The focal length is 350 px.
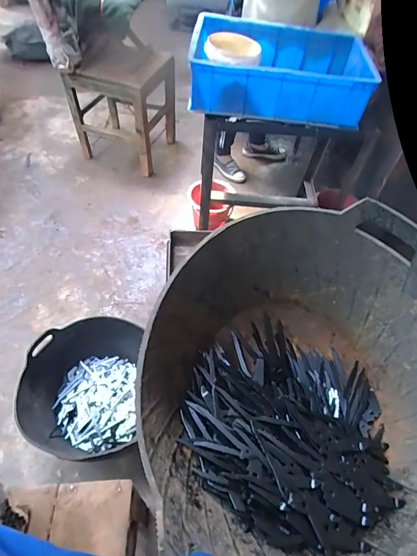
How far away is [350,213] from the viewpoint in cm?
46.7

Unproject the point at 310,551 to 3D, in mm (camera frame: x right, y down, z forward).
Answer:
(114, 305, 394)

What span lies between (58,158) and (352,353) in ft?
6.582

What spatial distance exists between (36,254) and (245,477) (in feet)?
5.052

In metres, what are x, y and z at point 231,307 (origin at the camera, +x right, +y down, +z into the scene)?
(0.040, 0.051, 0.599)

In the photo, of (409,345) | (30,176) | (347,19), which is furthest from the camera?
(30,176)

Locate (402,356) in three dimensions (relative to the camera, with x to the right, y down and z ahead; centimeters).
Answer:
(28.3, 11.5, 51.6)

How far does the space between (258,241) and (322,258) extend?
10.8 cm

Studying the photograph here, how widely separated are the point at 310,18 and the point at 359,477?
1598mm

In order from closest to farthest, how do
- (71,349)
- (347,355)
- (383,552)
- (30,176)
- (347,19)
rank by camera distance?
(383,552) → (347,355) → (71,349) → (347,19) → (30,176)

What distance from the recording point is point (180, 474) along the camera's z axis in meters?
0.403

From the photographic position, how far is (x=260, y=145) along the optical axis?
2079 millimetres

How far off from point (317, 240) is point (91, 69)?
1.547m

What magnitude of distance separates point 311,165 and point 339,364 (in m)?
1.232

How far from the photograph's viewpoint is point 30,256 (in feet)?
5.349

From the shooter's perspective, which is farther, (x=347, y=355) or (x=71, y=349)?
(x=71, y=349)

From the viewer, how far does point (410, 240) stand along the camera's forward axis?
445 mm

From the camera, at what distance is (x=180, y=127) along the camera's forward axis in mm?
2316

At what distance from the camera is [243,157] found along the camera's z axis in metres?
2.215

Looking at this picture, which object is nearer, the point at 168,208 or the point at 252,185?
the point at 168,208

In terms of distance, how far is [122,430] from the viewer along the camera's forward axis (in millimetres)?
1079

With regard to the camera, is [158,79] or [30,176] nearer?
[158,79]

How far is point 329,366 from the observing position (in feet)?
1.925
